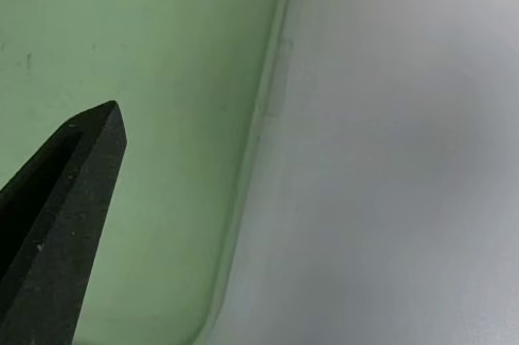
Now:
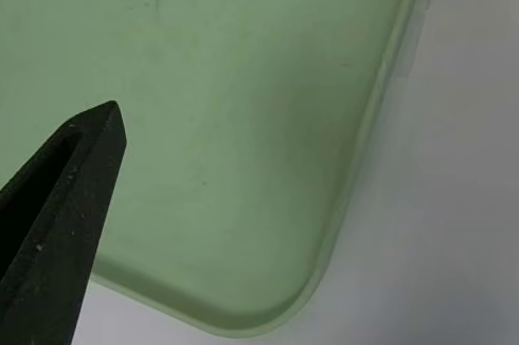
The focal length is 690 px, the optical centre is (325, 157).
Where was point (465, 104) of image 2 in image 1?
[337, 132]
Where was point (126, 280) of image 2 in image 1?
hidden
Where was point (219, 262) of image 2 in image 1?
[118, 308]
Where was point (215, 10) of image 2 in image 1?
[88, 60]
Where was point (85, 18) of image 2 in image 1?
out of view
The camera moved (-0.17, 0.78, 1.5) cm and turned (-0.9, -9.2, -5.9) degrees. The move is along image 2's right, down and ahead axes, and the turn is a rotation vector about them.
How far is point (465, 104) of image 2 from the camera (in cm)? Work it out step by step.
In image 1: (337, 132)
Lens distortion: small
Without the rotation = (337, 132) rotated by (0.9, 9.2, 5.9) degrees = (452, 128)
Parallax in y = 128 − 104 = 24 px
Pixels from centre = 128 − 157 = -29 px
Depth = (focal length × move down − pixels from centre × move ahead) / parallax = (690 × 0.78 − (-29) × 1.5) / 24 = (538.2 − (-43.5)) / 24 = 581.7 / 24 = 24.2 cm
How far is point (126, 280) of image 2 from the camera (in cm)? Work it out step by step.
In image 1: hidden, so can't triangulate
Depth ≈ 27.7 cm
